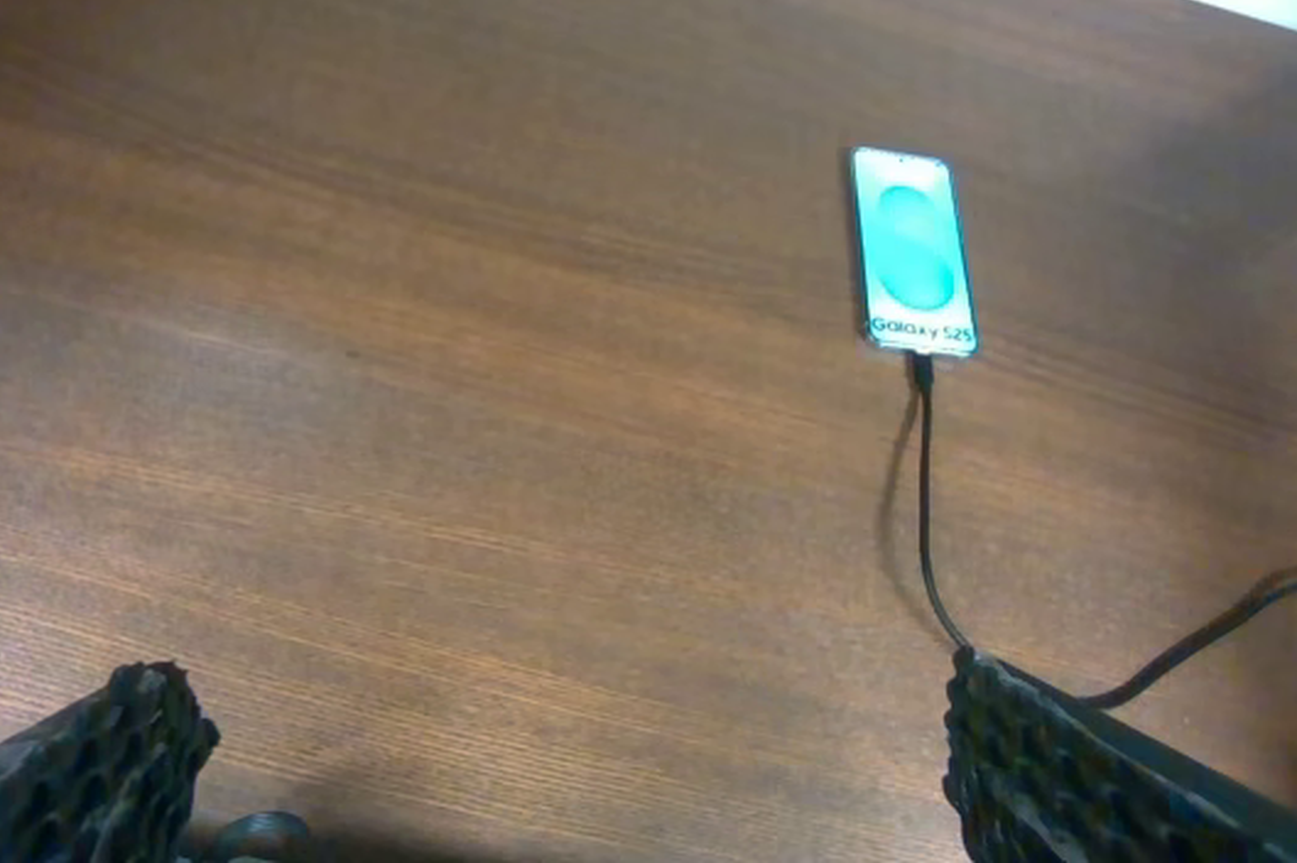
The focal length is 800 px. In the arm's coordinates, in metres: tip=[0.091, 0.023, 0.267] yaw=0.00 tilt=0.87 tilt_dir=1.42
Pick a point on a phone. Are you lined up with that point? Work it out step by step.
Phone: pixel (920, 322)
Going straight down, the gripper lands at: (465, 744)
Offset right in the image ≈ 0.253 m
Offset up in the image ≈ 0.238 m
Image right, in the arm's axes = (cos(yaw), sin(yaw)) = (cos(0.00), sin(0.00)) = (1.000, 0.000)
Image up, in the arm's axes = (-sin(yaw), cos(yaw)) = (0.000, 1.000)
Move = offset right × image right + offset up × image up = 0.253 × (1.000, 0.000) + 0.238 × (0.000, 1.000) = (0.253, 0.238) m
New position = tip + move = (0.091, 0.023) + (0.253, 0.238) = (0.344, 0.261) m
Length of the move = √(0.253² + 0.238²) = 0.347 m
Lined up (within 0.02 m)? 0.347 ≥ 0.02, so no
